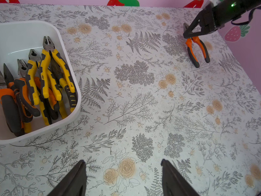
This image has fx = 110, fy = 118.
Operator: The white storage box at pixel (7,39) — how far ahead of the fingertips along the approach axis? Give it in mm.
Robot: 219 millimetres
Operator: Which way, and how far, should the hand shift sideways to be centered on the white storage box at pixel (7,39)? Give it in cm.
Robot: left 26.8 centimetres
